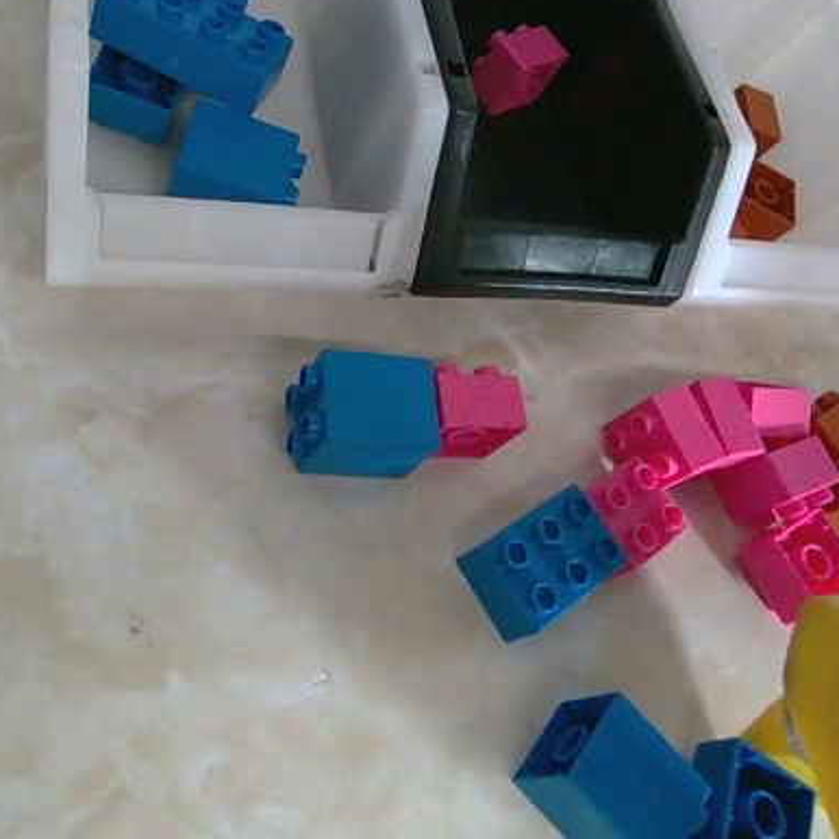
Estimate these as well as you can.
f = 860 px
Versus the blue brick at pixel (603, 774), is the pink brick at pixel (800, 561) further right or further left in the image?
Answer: Right
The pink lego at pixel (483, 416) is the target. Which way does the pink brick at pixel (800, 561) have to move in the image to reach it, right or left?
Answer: Left
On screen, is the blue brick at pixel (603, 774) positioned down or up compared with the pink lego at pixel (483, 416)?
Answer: Down
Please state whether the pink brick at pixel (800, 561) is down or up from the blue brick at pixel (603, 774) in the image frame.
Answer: Up
